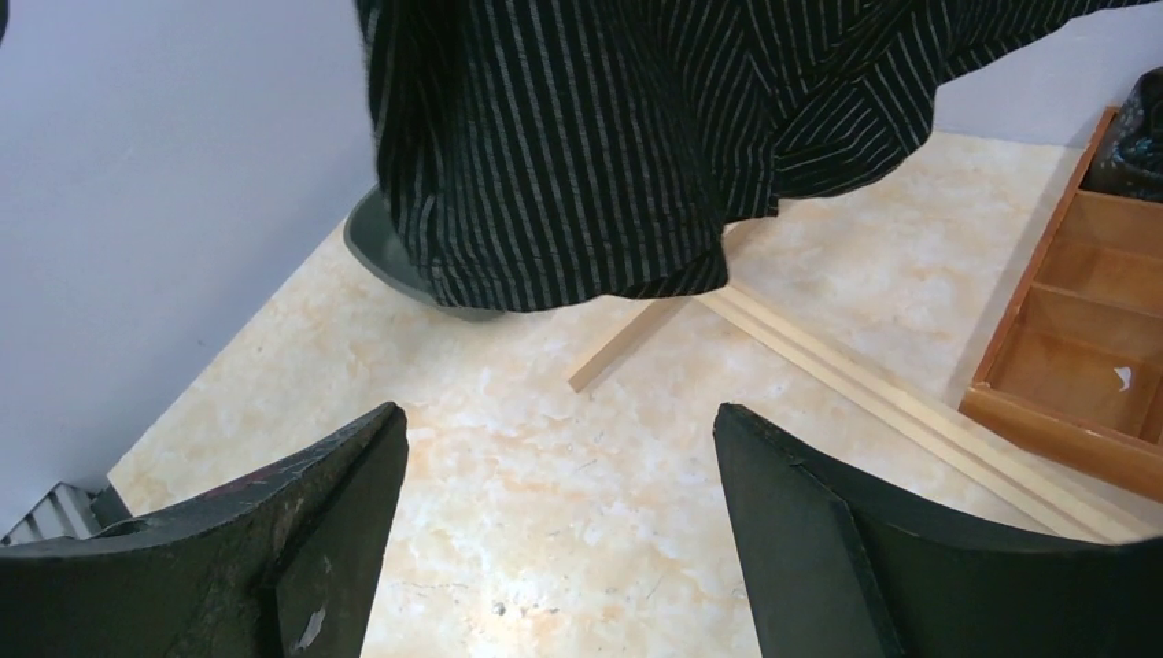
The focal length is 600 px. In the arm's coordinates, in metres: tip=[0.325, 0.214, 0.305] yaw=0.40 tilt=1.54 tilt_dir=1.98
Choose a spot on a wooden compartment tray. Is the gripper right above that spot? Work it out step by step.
Wooden compartment tray: pixel (1063, 391)
Going straight down, the gripper lands at: (724, 640)
Gap right in the image ≈ 0.235 m
Gap up in the image ≈ 0.125 m
Image right, in the arm's axes = (cos(yaw), sin(yaw)) = (cos(0.40), sin(0.40)) = (0.921, 0.389)
Image up, in the arm's axes = (-sin(yaw), cos(yaw)) = (-0.389, 0.921)
Move = gap right × image right + gap up × image up = 0.235 × (0.921, 0.389) + 0.125 × (-0.389, 0.921) = (0.168, 0.207) m
New position = tip + move = (0.325, 0.214) + (0.168, 0.207) = (0.493, 0.421) m
Distance to move = √(0.168² + 0.207²) = 0.267 m
Lined up (within 0.02 m)? 0.267 ≥ 0.02, so no
